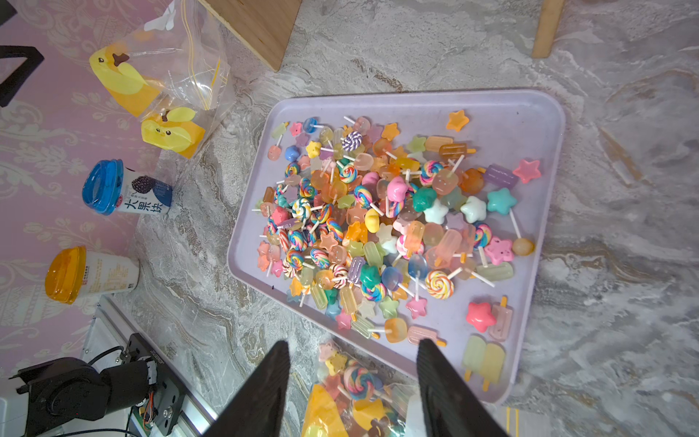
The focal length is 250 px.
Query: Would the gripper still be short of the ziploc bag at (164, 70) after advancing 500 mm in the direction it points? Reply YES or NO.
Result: NO
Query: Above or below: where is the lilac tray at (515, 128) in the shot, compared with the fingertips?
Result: above
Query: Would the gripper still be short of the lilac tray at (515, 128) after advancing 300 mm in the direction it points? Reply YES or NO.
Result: NO
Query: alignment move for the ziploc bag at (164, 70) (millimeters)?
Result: 272 left, 104 up
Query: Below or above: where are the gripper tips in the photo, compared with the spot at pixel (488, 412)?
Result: above
